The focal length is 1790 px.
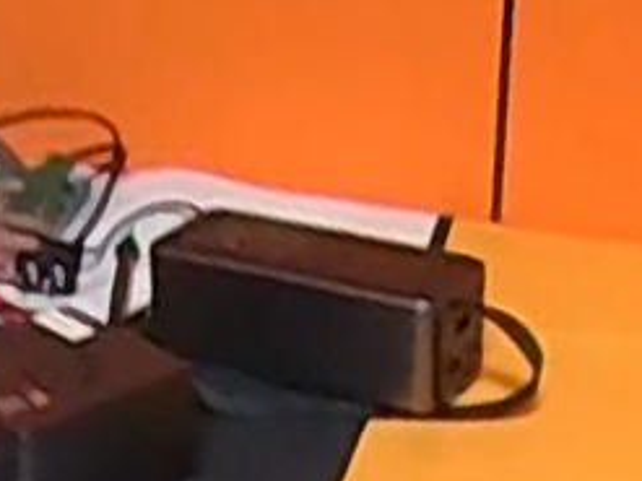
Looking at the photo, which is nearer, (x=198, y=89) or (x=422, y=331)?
(x=422, y=331)

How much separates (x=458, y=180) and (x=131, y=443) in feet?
1.153

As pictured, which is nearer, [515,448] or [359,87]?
[515,448]

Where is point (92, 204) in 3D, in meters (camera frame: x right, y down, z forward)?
(-0.115, -0.018, 0.894)

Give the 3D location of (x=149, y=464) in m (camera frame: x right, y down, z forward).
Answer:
(-0.060, 0.078, 0.623)

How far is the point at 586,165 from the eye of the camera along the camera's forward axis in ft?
2.658

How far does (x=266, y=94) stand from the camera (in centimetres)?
95.4

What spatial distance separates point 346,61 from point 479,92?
76 millimetres

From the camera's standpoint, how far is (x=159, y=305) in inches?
29.16

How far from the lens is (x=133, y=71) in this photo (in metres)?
1.017

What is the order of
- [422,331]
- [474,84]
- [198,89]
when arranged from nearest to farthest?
1. [422,331]
2. [474,84]
3. [198,89]

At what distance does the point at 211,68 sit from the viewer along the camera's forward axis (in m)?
0.962

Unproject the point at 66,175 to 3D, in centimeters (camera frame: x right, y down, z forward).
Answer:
(-12.8, -3.3, 89.2)

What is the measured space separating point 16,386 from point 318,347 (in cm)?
13.9

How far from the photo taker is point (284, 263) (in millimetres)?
704

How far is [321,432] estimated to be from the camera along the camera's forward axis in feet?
2.231

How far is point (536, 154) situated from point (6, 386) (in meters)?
0.318

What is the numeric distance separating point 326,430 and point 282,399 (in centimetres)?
2.4

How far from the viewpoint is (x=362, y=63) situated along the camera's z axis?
0.870 meters

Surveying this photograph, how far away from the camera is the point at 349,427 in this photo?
2.221 ft

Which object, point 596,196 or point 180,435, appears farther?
point 596,196

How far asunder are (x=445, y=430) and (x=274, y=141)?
0.355 m

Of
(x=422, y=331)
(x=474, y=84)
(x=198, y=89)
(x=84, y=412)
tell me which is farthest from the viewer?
(x=198, y=89)
